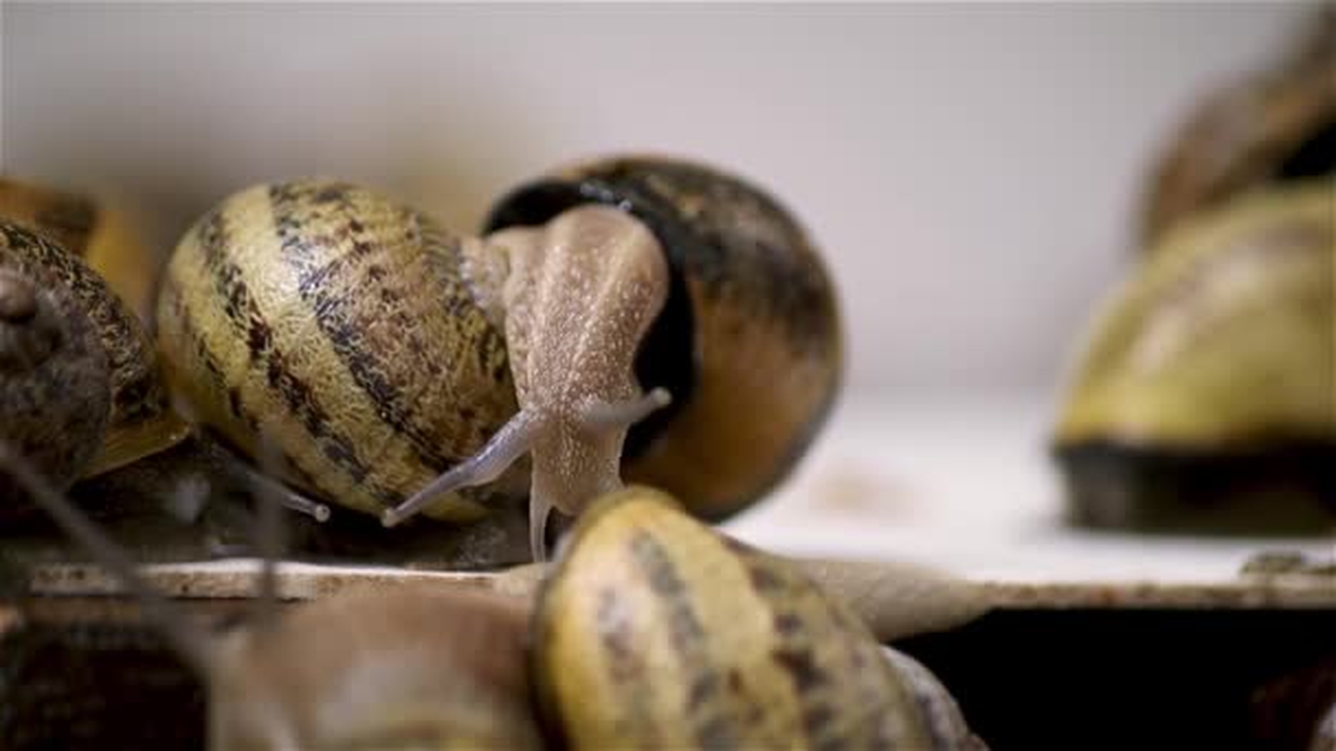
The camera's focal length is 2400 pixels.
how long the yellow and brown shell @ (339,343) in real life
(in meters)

~0.031 m.

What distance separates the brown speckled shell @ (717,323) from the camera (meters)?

~0.198 m.

